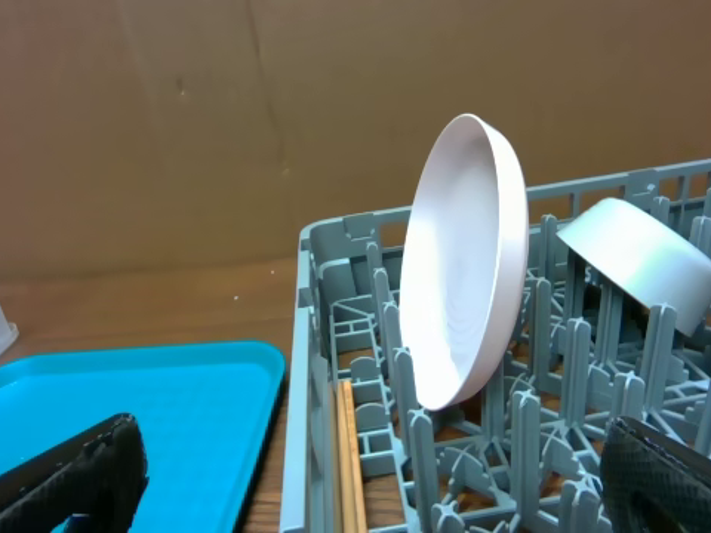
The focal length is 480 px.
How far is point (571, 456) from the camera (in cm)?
28.0
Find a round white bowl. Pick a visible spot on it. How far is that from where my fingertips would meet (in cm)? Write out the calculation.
Where the fingertips would meet: at (369, 440), depth ≈ 9.5 cm
Round white bowl: at (643, 256), depth ≈ 30.9 cm
Ahead = object depth - fingertip depth = 30.9 - 9.5 = 21.4 cm
Right of the fingertips ≈ 17.7 cm
Down from the fingertips ≈ -4.0 cm
Total distance = √(ahead² + right² + down²) = √(21.4² + 17.7² + (-4.0)²) = 28.1 cm
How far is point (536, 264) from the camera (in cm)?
48.4
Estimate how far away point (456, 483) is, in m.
0.28
